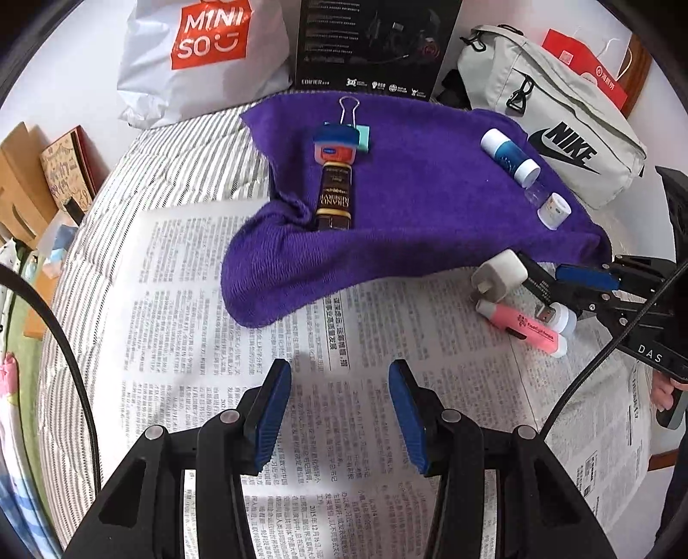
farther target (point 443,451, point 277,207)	point 277,207
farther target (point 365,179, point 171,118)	point 171,118
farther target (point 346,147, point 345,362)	point 346,147
